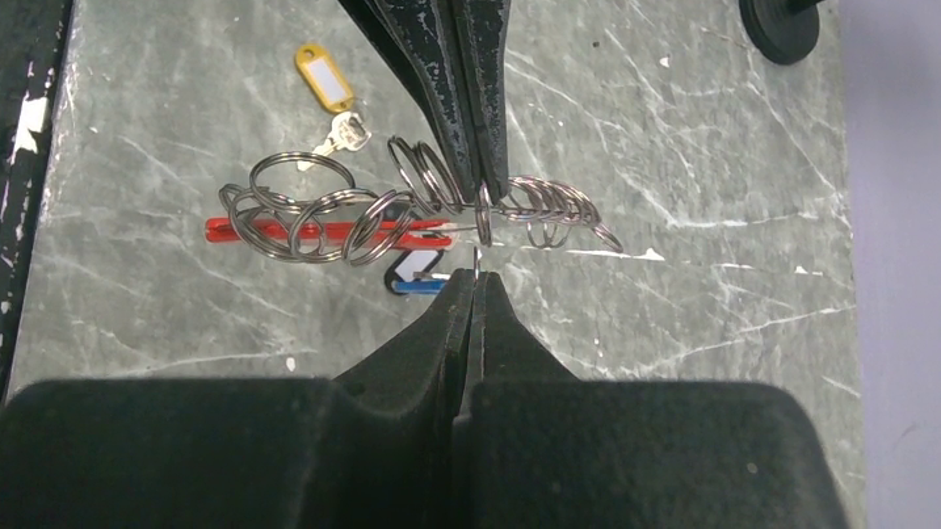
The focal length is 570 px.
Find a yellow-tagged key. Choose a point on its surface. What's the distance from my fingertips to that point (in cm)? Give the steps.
Where the fingertips would meet: pixel (475, 283), depth ≈ 14.9 cm
Yellow-tagged key: pixel (318, 68), depth ≈ 36.8 cm
Ahead = object depth − fingertip depth = 36.8 − 14.9 = 21.9 cm
Right of the fingertips ≈ -11.0 cm
Down from the fingertips ≈ -11.1 cm
Straight-line distance = √(ahead² + right² + down²) = √(21.9² + (-11.0)² + (-11.1)²) = 26.9 cm
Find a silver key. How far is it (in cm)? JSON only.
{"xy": [349, 134], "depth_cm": 37.4}
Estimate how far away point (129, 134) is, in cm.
31.8
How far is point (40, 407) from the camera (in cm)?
3.2
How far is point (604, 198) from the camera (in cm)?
46.7
